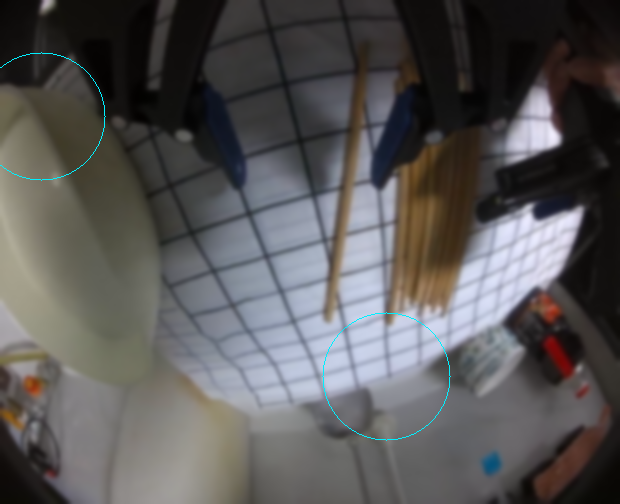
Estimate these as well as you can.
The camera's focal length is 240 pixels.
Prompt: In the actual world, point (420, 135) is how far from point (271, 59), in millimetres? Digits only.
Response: 103

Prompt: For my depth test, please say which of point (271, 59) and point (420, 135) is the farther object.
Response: point (271, 59)

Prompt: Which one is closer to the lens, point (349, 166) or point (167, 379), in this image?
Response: point (349, 166)

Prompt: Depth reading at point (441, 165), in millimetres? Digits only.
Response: 160

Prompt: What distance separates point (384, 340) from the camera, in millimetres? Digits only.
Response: 268

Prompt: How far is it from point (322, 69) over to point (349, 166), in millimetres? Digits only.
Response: 68

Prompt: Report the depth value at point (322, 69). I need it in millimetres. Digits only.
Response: 120

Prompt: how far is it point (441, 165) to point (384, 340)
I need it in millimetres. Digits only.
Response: 214

